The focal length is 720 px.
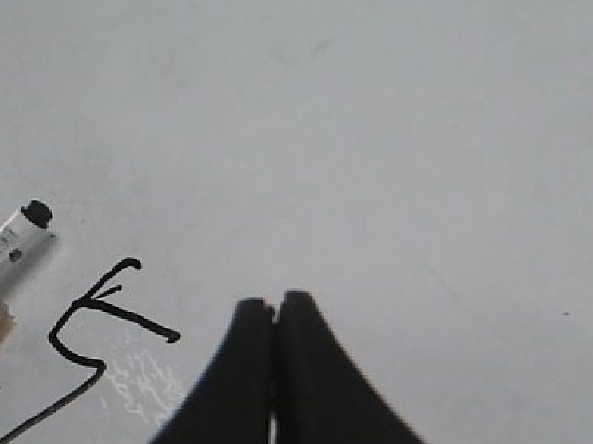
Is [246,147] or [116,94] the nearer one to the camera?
[246,147]

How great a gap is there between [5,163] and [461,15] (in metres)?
0.258

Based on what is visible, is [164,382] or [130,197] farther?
[130,197]

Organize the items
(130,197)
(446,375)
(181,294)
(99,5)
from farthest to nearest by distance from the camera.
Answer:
(99,5) → (130,197) → (181,294) → (446,375)

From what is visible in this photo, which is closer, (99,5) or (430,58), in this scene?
(430,58)

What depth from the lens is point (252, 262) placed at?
0.314 meters

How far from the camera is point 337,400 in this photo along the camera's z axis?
84mm

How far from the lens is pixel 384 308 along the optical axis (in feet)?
0.928

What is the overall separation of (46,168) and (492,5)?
0.242m

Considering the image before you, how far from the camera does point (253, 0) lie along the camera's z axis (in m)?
0.370

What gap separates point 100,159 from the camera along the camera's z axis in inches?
14.66

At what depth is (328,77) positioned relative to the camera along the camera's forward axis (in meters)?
0.333

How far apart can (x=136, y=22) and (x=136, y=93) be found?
49 mm

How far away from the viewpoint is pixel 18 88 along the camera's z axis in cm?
41.9

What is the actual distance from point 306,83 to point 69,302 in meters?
0.153

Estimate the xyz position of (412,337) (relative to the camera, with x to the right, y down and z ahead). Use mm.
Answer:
(43, 42, 274)

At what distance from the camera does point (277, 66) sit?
348 mm

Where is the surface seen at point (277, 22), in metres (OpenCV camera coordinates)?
(-0.010, -0.101, 0.358)

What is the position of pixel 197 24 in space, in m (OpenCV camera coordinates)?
(-0.053, -0.107, 0.380)

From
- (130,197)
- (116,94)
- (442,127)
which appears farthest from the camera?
(116,94)

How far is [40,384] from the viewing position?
13.19 inches

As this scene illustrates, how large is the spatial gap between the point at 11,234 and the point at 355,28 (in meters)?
0.190

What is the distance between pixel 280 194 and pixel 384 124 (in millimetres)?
56
